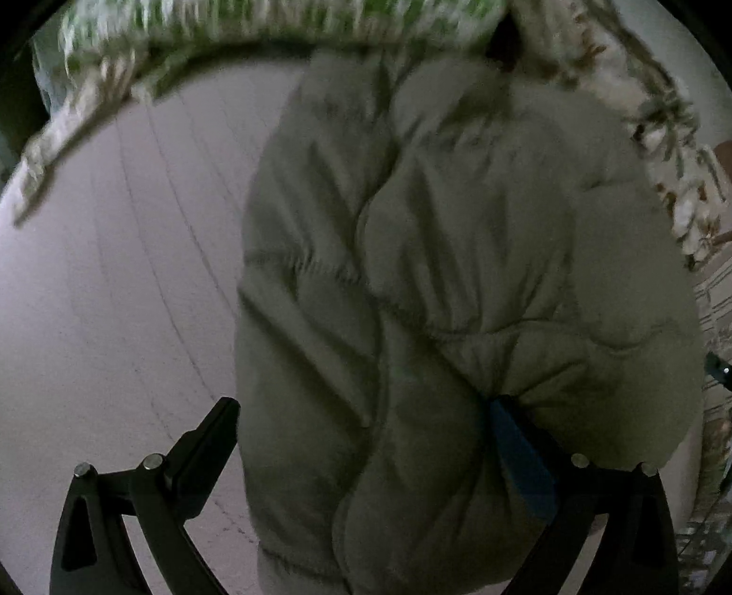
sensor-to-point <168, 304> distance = 5.2 inches
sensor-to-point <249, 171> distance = 6.9 inches
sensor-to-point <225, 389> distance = 4.9 inches
